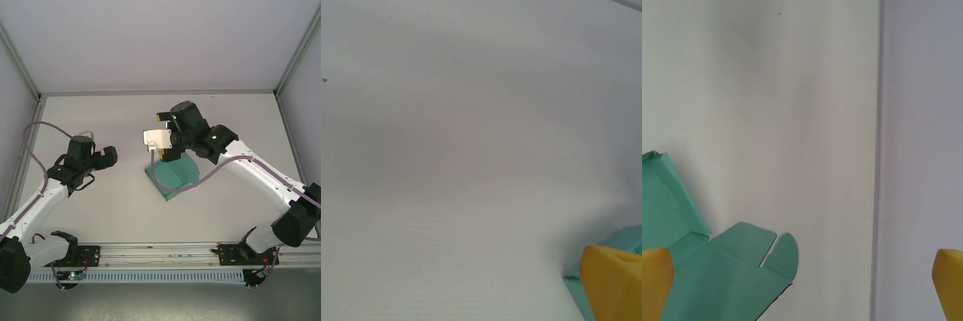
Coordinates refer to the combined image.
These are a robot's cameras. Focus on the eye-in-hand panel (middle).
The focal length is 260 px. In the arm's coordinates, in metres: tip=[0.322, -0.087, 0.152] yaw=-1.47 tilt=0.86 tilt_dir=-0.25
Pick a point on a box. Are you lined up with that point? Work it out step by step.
Box: pixel (632, 241)
Spot straight below the gripper: (392, 254)
Gap right in the picture ~ 0.220 m
Gap up in the picture ~ 0.011 m
Picture right, in the arm's axes = (cos(yaw), sin(yaw)) = (cos(-1.47), sin(-1.47)) = (0.101, -0.995)
Picture up, in the arm's axes = (-sin(yaw), cos(yaw)) = (0.995, 0.101)
Move = gap right * picture right + gap up * picture up = 0.220 * (0.101, -0.995) + 0.011 * (0.995, 0.101) = (0.033, -0.218) m
New position = tip + move = (0.322, -0.087) + (0.033, -0.218) = (0.355, -0.305) m
Length of the move = sqrt(0.033**2 + (-0.218)**2) = 0.220 m
Lined up (within 0.02 m)? 0.220 >= 0.02, so no
